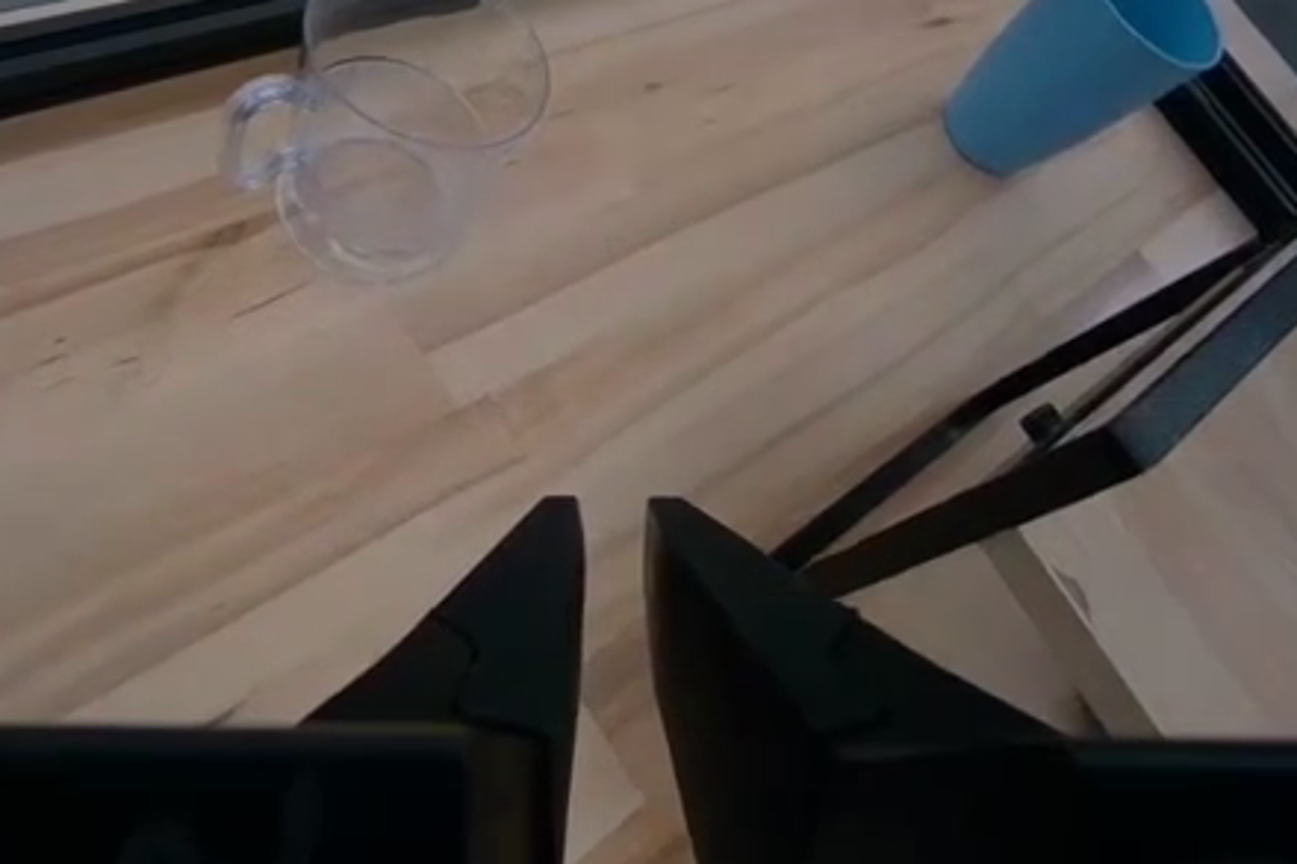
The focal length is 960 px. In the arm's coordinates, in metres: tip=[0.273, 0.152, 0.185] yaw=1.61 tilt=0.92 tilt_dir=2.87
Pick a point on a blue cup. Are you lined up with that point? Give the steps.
Blue cup: pixel (1112, 36)
Where the gripper would land if it went straight down: (320, 768)
Offset right in the image: about 0.289 m
Offset up in the image: about 0.294 m
Image right, in the arm's axes = (cos(yaw), sin(yaw)) = (cos(1.61), sin(1.61)) = (-0.039, 0.999)
Image up, in the arm's axes = (-sin(yaw), cos(yaw)) = (-0.999, -0.039)
Move = offset right * image right + offset up * image up = 0.289 * (-0.039, 0.999) + 0.294 * (-0.999, -0.039) = (-0.305, 0.277) m
Goal = tip + move = (0.273, 0.152) + (-0.305, 0.277) = (-0.032, 0.429) m
Length of the move = sqrt((-0.305)^2 + 0.277^2) = 0.412 m
Lined up (within 0.02 m)? 0.412 >= 0.02, so no
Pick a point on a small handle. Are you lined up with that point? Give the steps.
Small handle: pixel (269, 92)
Where the gripper would land if it went straight down: (320, 768)
Offset right in the image: about -0.046 m
Offset up in the image: about 0.159 m
Image right, in the arm's axes = (cos(yaw), sin(yaw)) = (cos(1.61), sin(1.61)) = (-0.039, 0.999)
Image up, in the arm's axes = (-sin(yaw), cos(yaw)) = (-0.999, -0.039)
Move = offset right * image right + offset up * image up = -0.046 * (-0.039, 0.999) + 0.159 * (-0.999, -0.039) = (-0.157, -0.052) m
Goal = tip + move = (0.273, 0.152) + (-0.157, -0.052) = (0.116, 0.100) m
Length of the move = sqrt((-0.157)^2 + (-0.052)^2) = 0.165 m
Lined up (within 0.02 m)? 0.165 >= 0.02, so no
